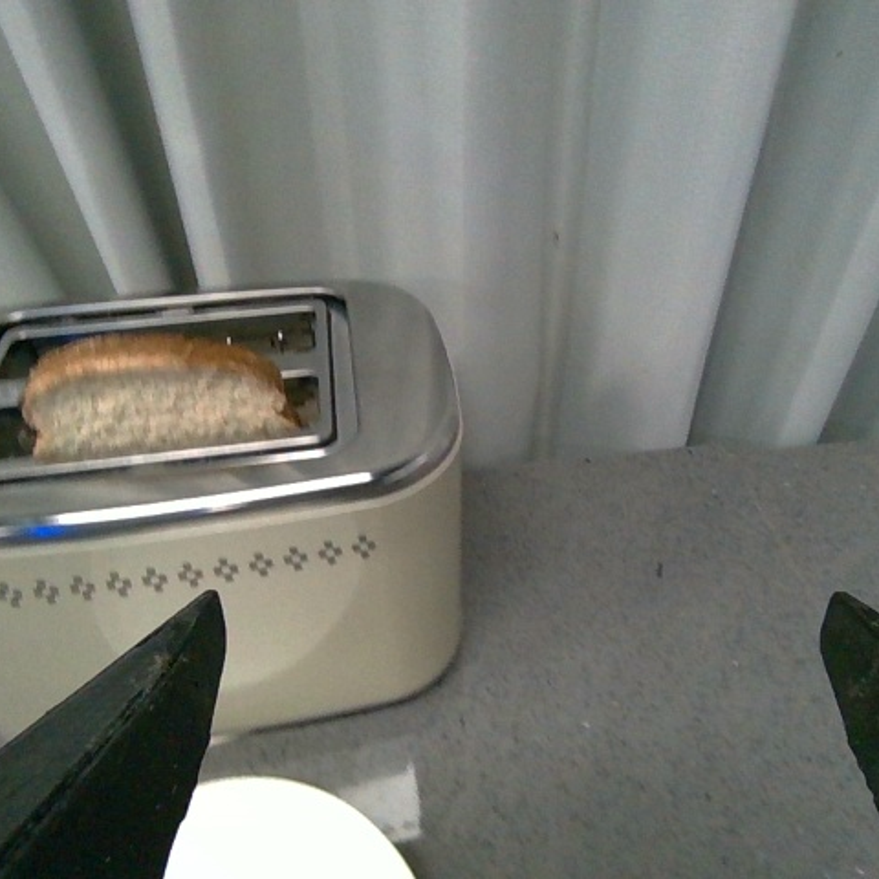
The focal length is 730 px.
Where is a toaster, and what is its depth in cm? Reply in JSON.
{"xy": [26, 568], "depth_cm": 26.5}
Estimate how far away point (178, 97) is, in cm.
36.2
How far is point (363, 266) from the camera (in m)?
0.466
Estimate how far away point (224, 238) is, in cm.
41.4
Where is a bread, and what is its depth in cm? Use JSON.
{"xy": [151, 392], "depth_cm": 26.0}
